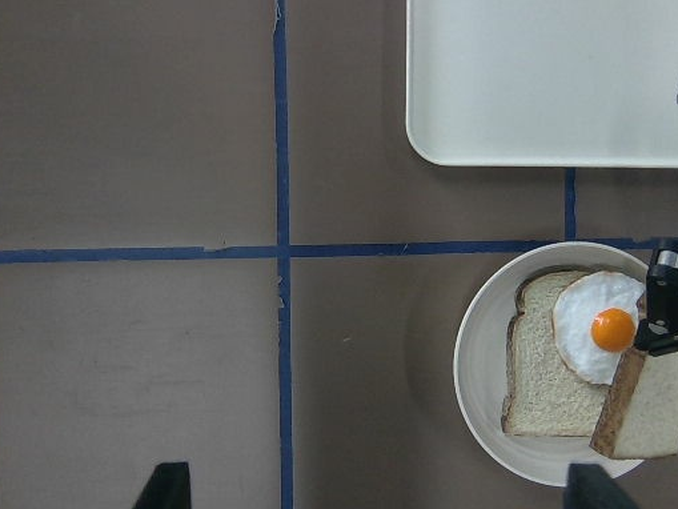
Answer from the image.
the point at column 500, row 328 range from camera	516 millimeters.
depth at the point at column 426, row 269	515 millimeters.
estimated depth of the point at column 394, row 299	514 millimeters.
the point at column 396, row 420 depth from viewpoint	518 millimeters.
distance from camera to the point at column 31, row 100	481 millimeters.
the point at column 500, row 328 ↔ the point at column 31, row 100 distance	419 millimeters.
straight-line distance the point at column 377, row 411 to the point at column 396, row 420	18 millimeters.
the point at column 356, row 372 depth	513 millimeters.
